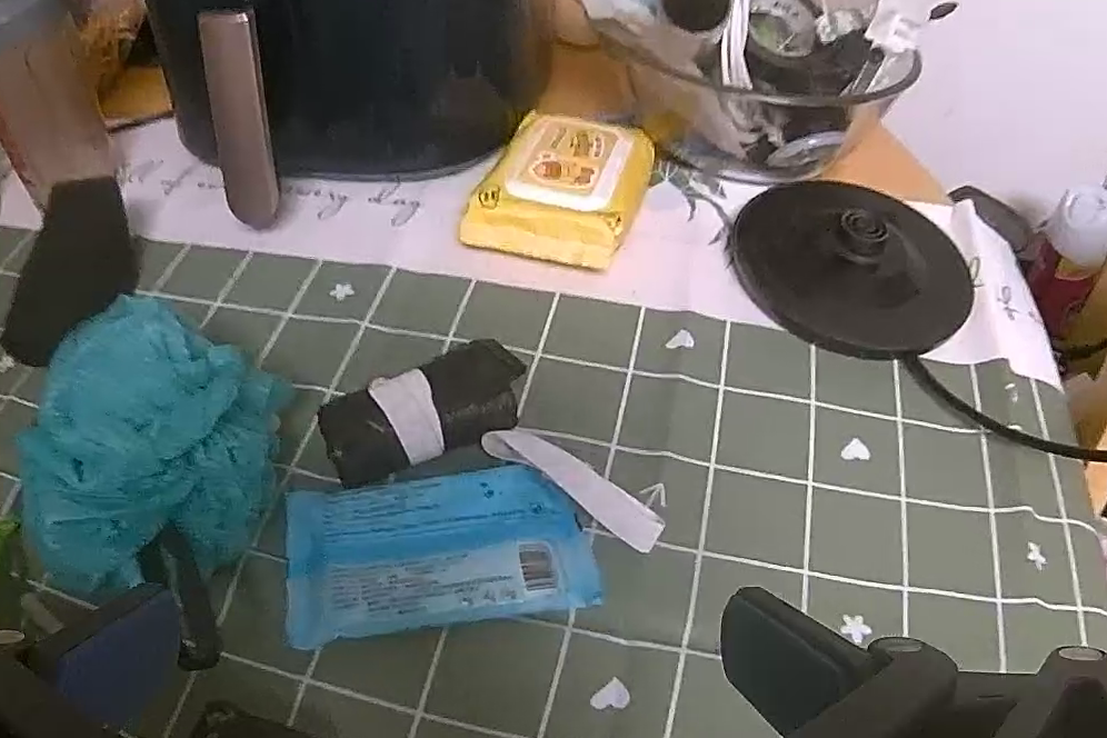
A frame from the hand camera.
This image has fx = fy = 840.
[request] Quick one: in the image, is the blue wipes pack at (439, 566) right of the teal bath pouf at (145, 444) or left of it?
[reply] right
[request] To get the blue wipes pack at (439, 566) over to the black sponge block at (72, 271), would it have to go right or left in the image?
[reply] left
[request] Up or down in the image: which way must the teal bath pouf at (145, 444) move to reach the blue wipes pack at (439, 566)?
[reply] down
